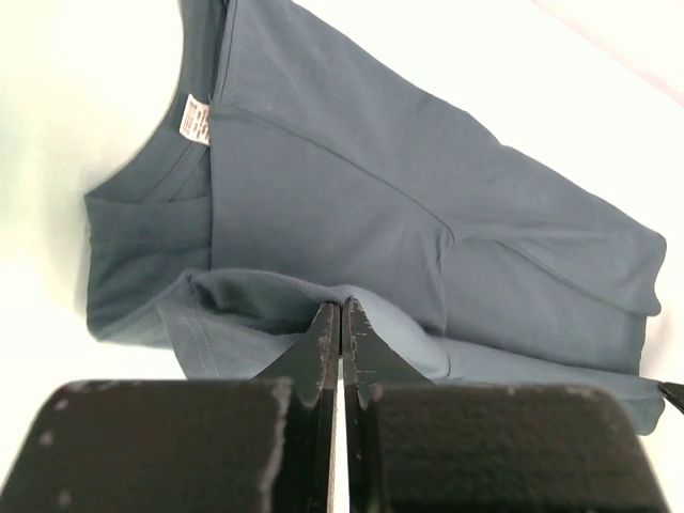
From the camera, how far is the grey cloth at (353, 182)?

329 millimetres

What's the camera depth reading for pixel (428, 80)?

371 millimetres

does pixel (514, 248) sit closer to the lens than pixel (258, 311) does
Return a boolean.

false

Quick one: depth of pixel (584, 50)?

488 millimetres

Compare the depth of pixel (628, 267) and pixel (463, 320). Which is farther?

pixel (628, 267)

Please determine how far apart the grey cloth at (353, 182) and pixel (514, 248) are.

191 millimetres

